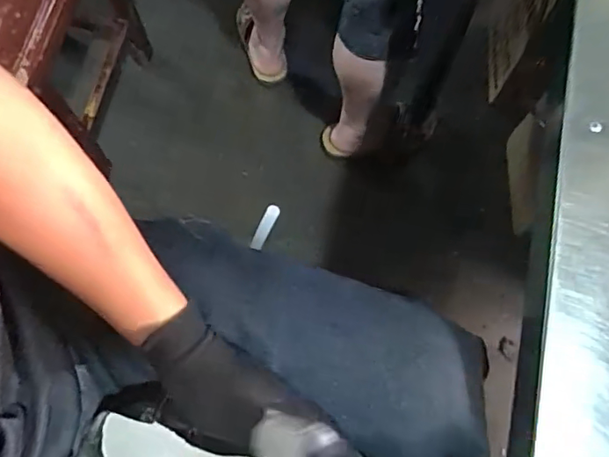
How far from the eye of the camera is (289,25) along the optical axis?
41.93 inches

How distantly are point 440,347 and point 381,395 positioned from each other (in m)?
0.057

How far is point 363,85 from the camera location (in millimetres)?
943

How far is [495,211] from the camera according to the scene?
110.0 centimetres

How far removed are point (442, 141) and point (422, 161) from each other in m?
0.058

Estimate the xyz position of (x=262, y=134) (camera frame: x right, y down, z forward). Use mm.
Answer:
(-101, -222, 1261)

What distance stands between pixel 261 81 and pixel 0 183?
1011mm

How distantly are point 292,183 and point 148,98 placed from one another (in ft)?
1.418

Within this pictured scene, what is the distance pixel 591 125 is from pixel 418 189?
28.29 inches

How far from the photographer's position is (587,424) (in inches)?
14.78

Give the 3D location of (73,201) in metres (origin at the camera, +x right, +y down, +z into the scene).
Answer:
(-0.142, -0.017, 0.319)

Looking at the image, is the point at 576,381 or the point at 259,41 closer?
the point at 576,381

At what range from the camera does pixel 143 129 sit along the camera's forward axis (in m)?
1.300

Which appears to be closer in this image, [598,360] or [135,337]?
[135,337]

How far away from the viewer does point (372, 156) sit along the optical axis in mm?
1187

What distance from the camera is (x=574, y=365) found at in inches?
15.21

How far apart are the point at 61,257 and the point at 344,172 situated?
0.925 metres

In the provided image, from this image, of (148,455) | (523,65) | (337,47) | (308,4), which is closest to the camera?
(148,455)

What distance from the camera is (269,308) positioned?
16.59 inches

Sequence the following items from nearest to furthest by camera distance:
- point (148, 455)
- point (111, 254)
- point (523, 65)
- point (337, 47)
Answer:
point (111, 254) → point (148, 455) → point (337, 47) → point (523, 65)

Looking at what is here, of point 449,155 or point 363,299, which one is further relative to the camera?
point 449,155

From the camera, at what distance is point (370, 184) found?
3.905 feet

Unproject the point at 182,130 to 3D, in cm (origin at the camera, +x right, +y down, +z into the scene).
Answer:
(-30.4, -24.3, 130.6)
